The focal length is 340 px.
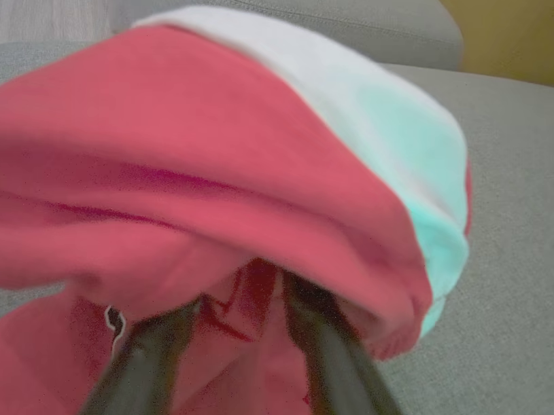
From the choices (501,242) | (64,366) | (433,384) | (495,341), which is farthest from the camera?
(501,242)

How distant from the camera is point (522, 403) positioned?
226mm

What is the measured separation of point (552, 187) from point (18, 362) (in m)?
0.50

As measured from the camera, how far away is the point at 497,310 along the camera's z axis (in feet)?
0.87

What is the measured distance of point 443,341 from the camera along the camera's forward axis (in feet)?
0.75

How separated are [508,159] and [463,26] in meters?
0.44

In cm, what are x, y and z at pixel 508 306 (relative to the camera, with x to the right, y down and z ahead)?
(17.0, 7.3, 27.1)

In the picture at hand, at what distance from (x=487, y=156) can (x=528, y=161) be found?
0.07m

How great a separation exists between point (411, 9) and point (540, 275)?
0.57 metres

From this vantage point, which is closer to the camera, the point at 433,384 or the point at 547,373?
the point at 433,384

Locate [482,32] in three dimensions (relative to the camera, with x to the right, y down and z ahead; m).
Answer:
(0.391, -0.334, 0.674)

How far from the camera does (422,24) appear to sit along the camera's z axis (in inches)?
26.12

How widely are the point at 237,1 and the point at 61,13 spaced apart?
0.68 meters

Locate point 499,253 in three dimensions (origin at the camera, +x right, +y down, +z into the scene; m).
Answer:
(0.184, 0.038, 0.304)

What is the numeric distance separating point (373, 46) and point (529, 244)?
0.40 m

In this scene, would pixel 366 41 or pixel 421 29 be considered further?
pixel 421 29

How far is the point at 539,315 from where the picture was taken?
0.28m

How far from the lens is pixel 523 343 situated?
0.841 ft

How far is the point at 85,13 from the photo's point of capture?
2.819ft

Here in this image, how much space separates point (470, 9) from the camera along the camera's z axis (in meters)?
0.69

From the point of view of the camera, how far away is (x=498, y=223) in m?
0.33

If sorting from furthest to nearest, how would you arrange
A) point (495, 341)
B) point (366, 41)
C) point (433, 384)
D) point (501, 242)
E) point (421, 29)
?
point (421, 29) → point (366, 41) → point (501, 242) → point (495, 341) → point (433, 384)

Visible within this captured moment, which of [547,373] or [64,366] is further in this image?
[547,373]
